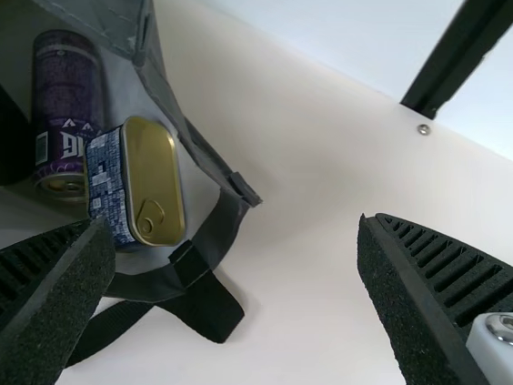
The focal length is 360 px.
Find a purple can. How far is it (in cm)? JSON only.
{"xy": [67, 112], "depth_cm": 28.9}
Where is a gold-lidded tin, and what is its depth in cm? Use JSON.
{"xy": [157, 181], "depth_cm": 28.3}
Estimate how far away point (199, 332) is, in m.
0.274
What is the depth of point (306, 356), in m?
0.279
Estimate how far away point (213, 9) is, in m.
0.433
